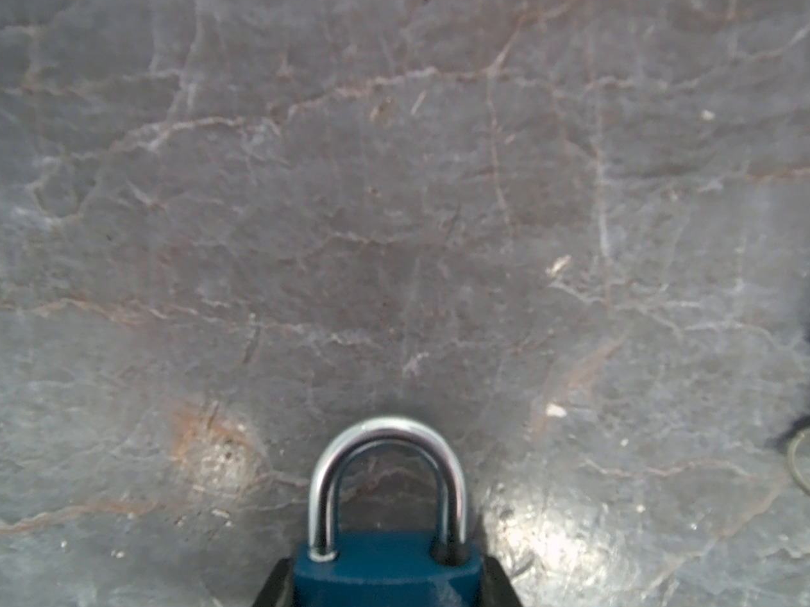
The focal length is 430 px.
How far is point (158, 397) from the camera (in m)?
0.090
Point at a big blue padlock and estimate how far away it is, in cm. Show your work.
Pixel: (387, 590)
Endpoints: (294, 575), (480, 575)
Span in the image = 480 - 294 = 186 px
Physical span ≈ 3.6 cm
Depth = focal length × physical span / span in the image = 430 × 3.6 / 186 = 8.3 cm
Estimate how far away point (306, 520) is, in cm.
9.5
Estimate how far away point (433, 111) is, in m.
0.079
